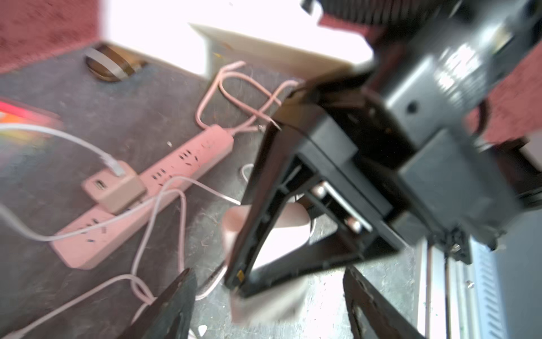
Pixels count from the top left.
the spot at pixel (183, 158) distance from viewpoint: 0.272 m
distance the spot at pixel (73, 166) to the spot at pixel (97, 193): 0.130 m
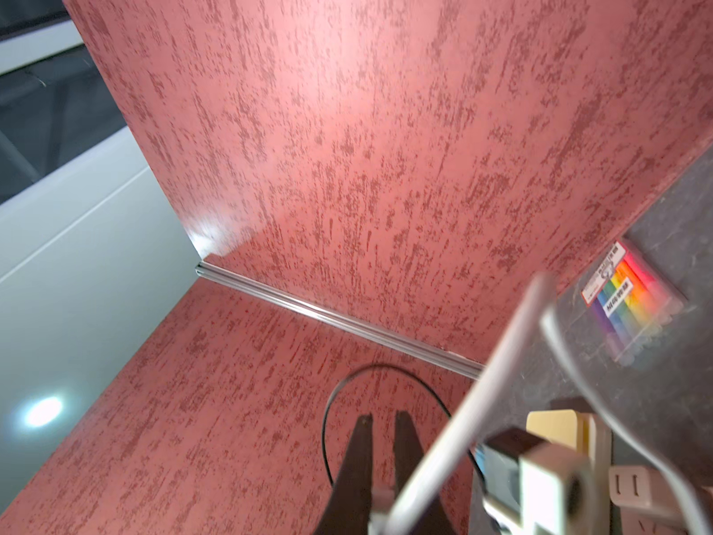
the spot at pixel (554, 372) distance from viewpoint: 0.478 m
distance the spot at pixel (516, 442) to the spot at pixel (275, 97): 0.521 m
